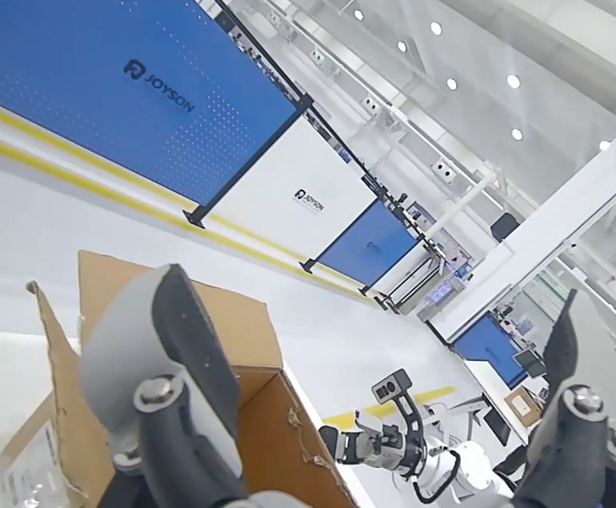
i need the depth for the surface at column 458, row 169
665.0 centimetres.
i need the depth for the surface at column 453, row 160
670.2 centimetres.
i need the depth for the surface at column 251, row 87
239.4 centimetres.
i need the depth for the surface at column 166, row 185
261.9 centimetres.
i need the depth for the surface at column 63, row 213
190.3 centimetres.
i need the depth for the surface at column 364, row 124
676.9 centimetres.
